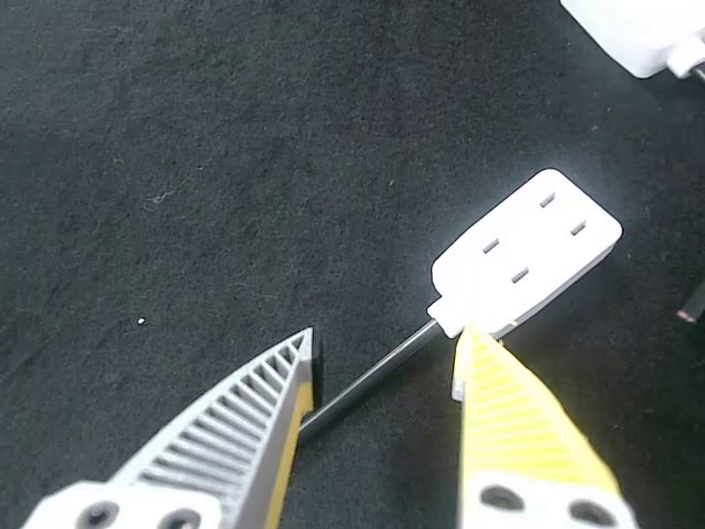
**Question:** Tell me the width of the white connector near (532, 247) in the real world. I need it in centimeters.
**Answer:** 3.0cm

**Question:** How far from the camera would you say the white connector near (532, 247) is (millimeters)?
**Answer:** It's roughly 143mm from the lens.

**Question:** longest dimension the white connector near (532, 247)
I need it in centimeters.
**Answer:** 5.6cm, roughly.

